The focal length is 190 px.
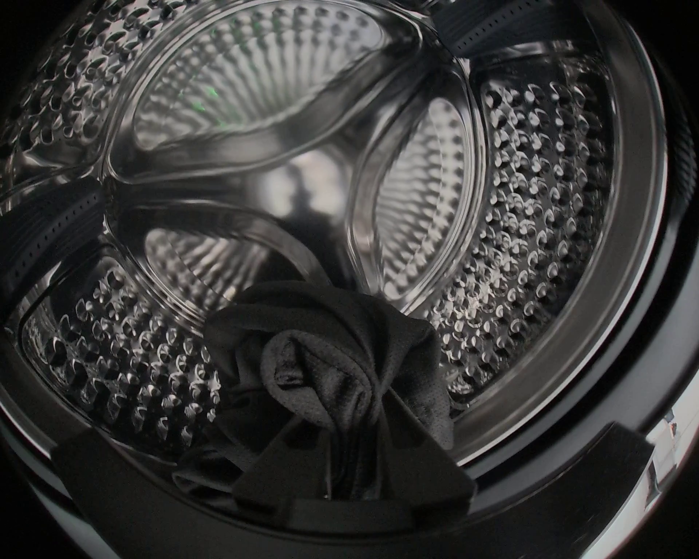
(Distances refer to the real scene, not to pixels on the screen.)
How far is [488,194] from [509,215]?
0.049 metres

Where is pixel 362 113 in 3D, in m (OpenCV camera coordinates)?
(0.013, -0.158, 0.143)

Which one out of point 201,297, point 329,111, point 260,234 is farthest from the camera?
point 201,297

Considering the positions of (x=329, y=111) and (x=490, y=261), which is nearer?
(x=329, y=111)

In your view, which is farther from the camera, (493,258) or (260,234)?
(493,258)

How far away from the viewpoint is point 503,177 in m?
0.199

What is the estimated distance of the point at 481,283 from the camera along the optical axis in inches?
9.68

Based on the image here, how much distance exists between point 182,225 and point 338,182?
0.580ft

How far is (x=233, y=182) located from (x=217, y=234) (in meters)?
0.061

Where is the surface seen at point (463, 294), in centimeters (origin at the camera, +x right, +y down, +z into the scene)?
(17.9, 2.4, 26.9)

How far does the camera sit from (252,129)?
12.8cm

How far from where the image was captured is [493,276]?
22.9cm

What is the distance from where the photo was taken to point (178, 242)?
0.174 meters

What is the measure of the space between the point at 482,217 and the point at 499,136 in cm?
12.4

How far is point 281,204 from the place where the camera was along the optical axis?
166 millimetres

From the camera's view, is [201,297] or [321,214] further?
[201,297]

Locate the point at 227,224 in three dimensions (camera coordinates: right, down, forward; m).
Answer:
(-0.125, -0.057, 0.170)

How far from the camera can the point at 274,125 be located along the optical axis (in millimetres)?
130

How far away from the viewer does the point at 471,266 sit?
0.269 meters

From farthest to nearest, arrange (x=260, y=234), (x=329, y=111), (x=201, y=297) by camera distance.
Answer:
1. (x=201, y=297)
2. (x=260, y=234)
3. (x=329, y=111)

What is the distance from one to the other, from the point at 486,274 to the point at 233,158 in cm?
34.0

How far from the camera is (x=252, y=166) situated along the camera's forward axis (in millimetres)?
142

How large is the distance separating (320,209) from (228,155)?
10.2 centimetres
